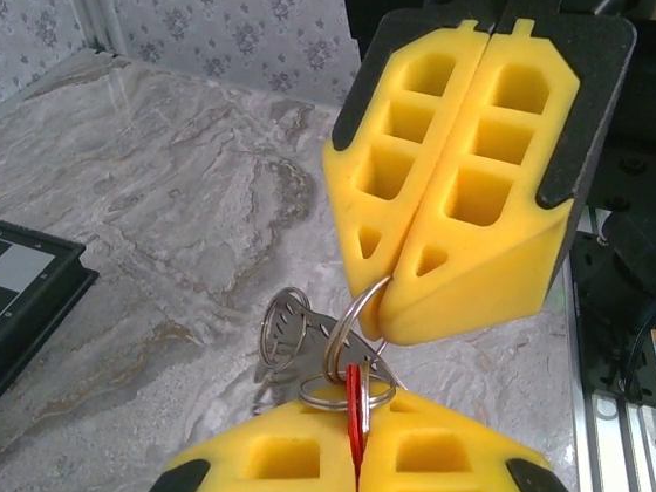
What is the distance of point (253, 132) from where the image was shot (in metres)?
0.605

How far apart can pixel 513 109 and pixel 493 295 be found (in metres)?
0.036

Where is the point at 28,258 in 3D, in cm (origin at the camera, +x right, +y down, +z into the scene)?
(-25.6, 1.0, 40.2)

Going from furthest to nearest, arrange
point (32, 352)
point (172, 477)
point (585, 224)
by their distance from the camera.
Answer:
point (585, 224) → point (32, 352) → point (172, 477)

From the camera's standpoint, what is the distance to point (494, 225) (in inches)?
3.16

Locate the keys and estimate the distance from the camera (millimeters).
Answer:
(354, 416), 73 millimeters

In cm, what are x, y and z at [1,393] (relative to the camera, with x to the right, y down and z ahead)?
(-25.2, 11.4, 36.5)

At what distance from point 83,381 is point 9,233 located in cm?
15.3

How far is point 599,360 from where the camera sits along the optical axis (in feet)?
1.353

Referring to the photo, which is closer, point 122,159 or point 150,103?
point 122,159

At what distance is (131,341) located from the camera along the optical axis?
402 mm

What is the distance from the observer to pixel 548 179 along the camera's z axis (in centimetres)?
7.9

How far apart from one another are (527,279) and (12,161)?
0.613 m

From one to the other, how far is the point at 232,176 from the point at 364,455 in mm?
508

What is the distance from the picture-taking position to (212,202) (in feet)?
1.700

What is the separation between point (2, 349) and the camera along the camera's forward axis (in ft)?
1.176

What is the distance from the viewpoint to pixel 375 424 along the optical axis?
0.241 feet

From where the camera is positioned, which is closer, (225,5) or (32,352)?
(32,352)
